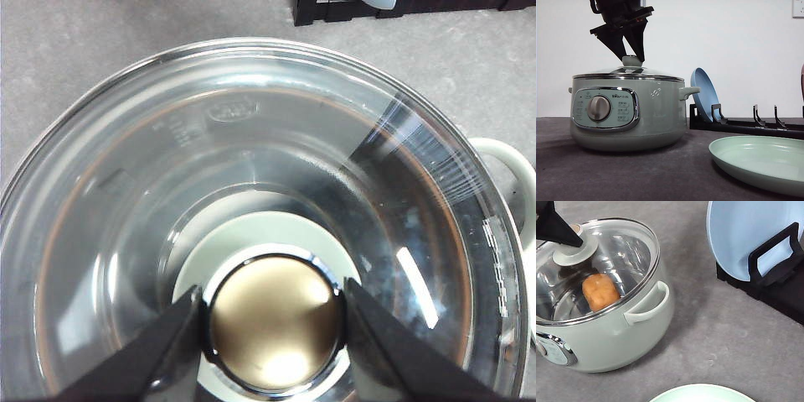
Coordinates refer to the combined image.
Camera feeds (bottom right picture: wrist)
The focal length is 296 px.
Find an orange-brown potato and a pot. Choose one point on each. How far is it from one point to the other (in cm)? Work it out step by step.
Orange-brown potato: at (601, 292), depth ≈ 46.9 cm
Pot: at (611, 335), depth ≈ 40.3 cm
Offset across the image ≈ 7.4 cm
Depth offset = 46.9 − 40.3 = 6.6 cm
Distance = √(offset across the image² + depth offset²) = √(7.4² + 6.6²) = 9.9 cm
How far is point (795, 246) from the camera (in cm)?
49.9
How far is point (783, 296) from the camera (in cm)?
47.8
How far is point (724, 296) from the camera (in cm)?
52.2
